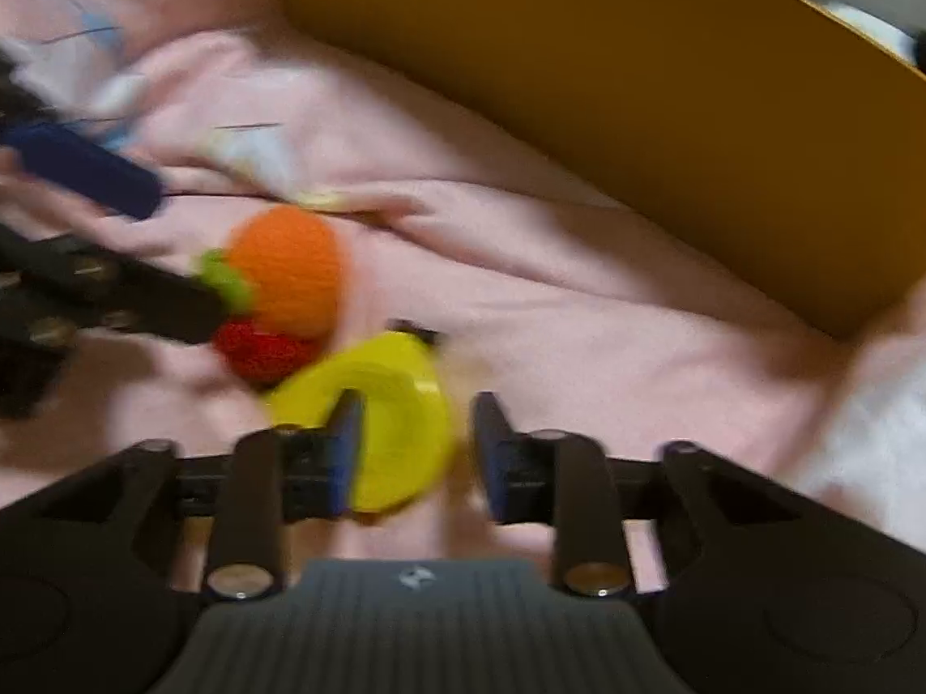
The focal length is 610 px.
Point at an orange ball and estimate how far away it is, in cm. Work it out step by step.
Pixel: (288, 251)
Edges: (263, 212), (324, 336)
Size in the image = √((324 − 263)² + (336 − 212)²) = 138 px
Physical size ≈ 4.1 cm
Depth = focal length × physical size / size in the image = 610 × 4.1 / 138 = 18.1 cm
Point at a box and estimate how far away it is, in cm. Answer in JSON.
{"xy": [666, 72], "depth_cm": 16.3}
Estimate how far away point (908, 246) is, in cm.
14.0
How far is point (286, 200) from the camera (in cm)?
21.1
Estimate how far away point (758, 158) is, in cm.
16.3
